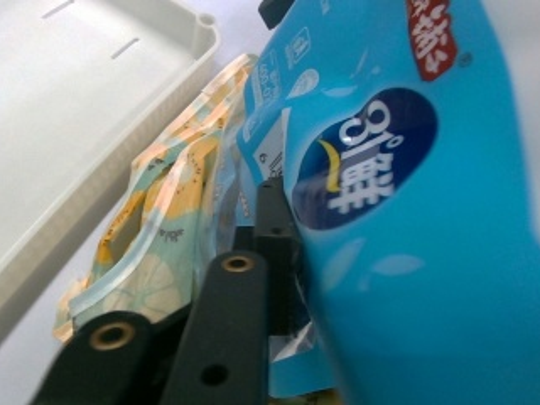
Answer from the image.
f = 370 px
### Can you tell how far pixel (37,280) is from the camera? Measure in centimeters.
21.1

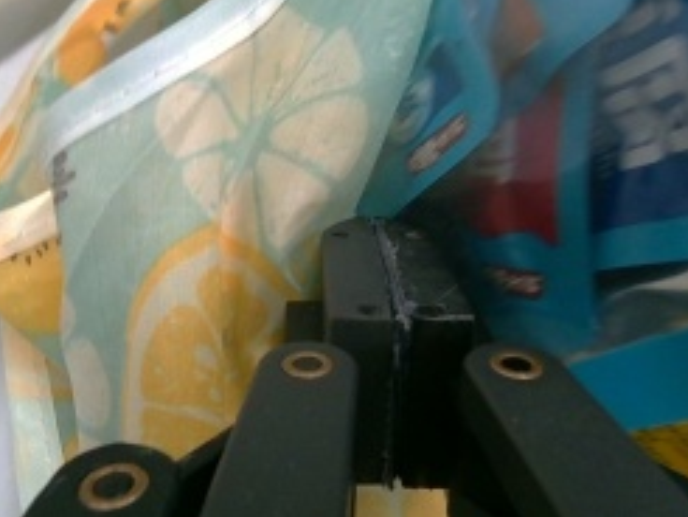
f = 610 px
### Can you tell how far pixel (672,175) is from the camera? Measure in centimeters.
7.2

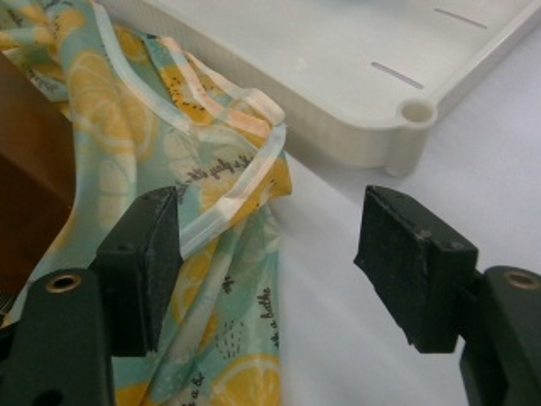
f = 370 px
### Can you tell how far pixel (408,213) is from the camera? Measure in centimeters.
8.7

